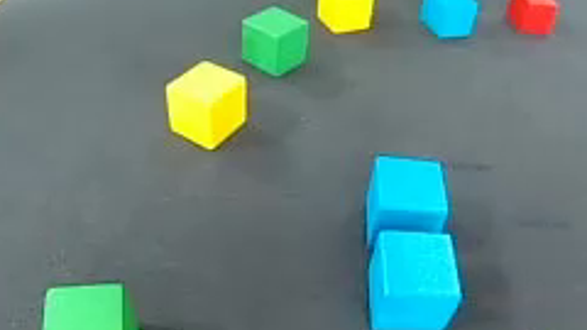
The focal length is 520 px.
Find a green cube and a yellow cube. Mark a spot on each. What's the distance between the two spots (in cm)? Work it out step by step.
Green cube: at (272, 33), depth ≈ 30.1 cm
Yellow cube: at (209, 99), depth ≈ 24.8 cm
Difference across the image ≈ 5.3 cm
Depth difference = 30.1 - 24.8 = 5.3 cm
Straight-line distance = √(difference across the image² + depth difference²) = √(5.3² + 5.3²) = 7.5 cm
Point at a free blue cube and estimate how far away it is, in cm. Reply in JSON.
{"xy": [414, 277], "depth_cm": 18.8}
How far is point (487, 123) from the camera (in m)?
0.311
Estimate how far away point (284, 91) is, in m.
0.309
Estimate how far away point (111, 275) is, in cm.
20.3
